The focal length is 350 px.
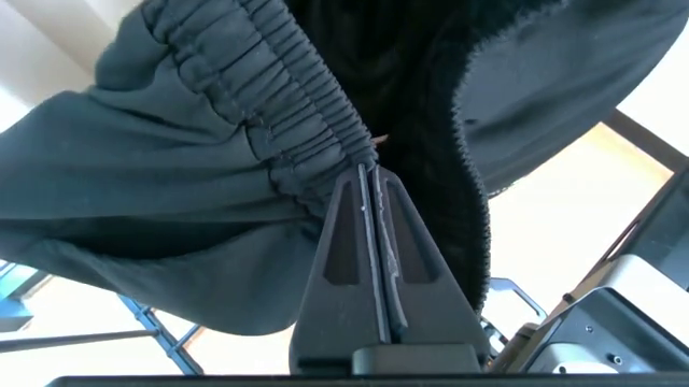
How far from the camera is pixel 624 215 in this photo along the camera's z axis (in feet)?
4.093

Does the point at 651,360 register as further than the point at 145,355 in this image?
No

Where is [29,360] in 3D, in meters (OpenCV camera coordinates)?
(-0.956, 0.512, 1.069)

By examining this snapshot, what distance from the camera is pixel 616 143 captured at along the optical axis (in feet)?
4.393

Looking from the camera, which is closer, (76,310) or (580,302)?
(580,302)

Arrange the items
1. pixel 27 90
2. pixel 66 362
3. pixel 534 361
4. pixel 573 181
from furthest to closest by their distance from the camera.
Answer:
pixel 573 181, pixel 66 362, pixel 27 90, pixel 534 361

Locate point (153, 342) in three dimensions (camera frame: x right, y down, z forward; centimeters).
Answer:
(-60.0, 47.5, 111.0)

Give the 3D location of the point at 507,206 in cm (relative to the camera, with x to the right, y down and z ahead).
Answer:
(60.2, 4.6, 126.5)

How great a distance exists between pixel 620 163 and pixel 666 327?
1224mm

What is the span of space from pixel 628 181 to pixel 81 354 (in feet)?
6.482

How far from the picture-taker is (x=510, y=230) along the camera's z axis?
1239 millimetres

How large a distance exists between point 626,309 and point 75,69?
922mm

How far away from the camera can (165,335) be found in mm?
1103

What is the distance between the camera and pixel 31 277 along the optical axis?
1133 mm

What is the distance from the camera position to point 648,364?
0.363 meters

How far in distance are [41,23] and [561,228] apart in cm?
149.3

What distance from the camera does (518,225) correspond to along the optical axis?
124.4cm

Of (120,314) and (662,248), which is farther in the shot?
(120,314)

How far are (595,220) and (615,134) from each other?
1.232 feet

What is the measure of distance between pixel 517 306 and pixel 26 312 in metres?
1.503

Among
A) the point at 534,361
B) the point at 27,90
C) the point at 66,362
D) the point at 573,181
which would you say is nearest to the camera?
the point at 534,361

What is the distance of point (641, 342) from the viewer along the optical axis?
0.371 m

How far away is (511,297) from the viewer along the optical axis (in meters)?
0.954
